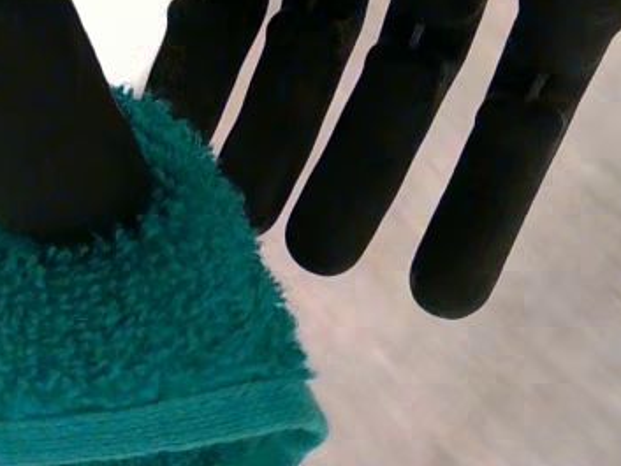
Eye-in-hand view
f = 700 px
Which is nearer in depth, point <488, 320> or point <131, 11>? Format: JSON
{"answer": "point <488, 320>"}
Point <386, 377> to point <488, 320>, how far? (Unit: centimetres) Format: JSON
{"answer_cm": 11.0}
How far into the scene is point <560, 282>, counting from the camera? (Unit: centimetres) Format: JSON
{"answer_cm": 62.3}
